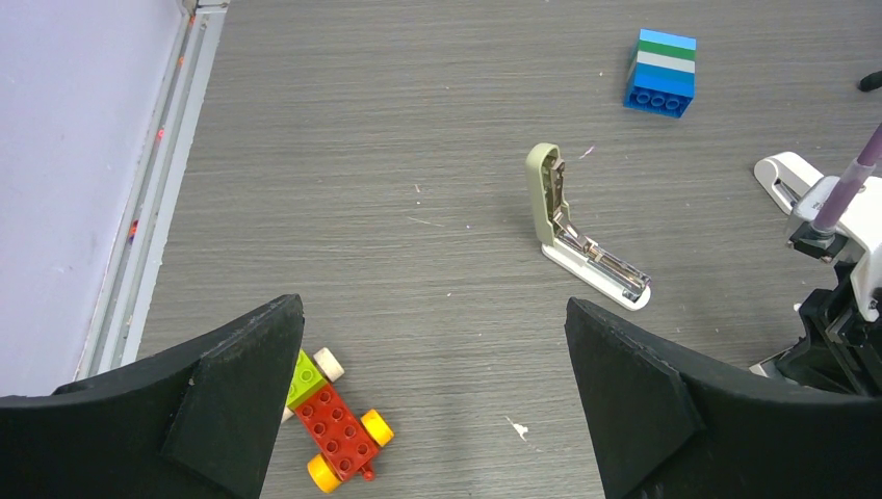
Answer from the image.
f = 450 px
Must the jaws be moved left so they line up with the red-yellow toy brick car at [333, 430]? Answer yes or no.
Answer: Yes
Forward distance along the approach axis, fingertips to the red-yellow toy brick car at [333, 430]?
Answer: 1.1 inches or so.
